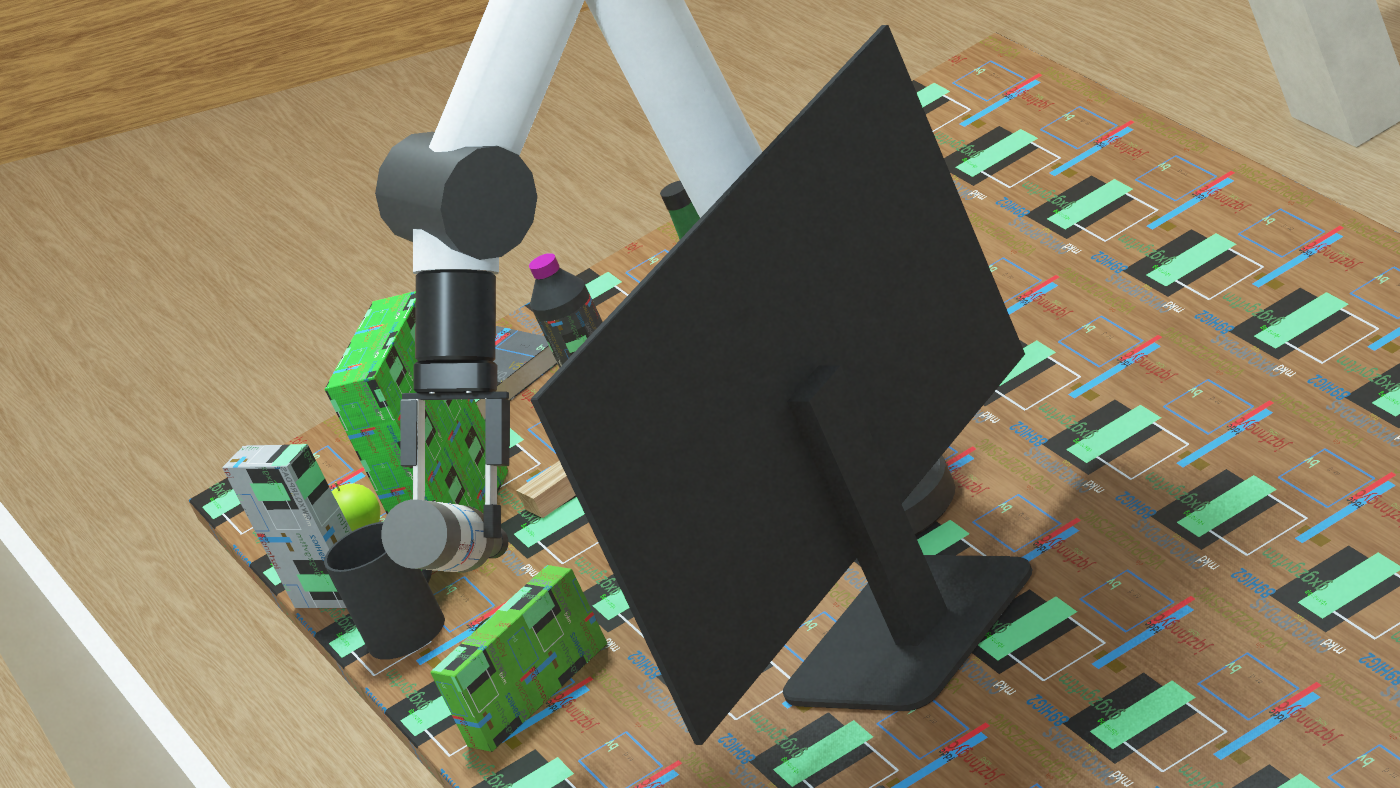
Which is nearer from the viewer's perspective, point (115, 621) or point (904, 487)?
point (904, 487)

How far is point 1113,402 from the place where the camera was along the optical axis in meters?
4.312

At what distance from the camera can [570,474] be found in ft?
12.250

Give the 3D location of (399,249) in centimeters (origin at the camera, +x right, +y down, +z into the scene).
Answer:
(-51.5, -24.8, 770.4)

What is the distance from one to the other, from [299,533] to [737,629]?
77.2cm

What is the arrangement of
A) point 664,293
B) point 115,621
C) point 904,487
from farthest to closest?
point 115,621
point 904,487
point 664,293

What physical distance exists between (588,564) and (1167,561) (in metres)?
0.673

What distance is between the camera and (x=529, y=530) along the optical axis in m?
4.555

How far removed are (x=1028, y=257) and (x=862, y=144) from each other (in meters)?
0.636

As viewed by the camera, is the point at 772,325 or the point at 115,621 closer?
the point at 772,325

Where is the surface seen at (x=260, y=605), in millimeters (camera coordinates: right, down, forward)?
(-662, 319, 6774)

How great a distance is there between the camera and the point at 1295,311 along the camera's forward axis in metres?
4.325

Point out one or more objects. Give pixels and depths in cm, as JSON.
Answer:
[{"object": "box", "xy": [519, 658], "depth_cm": 422.0}]

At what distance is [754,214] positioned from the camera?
3.919 meters

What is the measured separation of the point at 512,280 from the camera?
24.332 ft

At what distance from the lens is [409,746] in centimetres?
431.4

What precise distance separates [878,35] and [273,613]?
286.8 centimetres

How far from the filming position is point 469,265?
157.08 inches
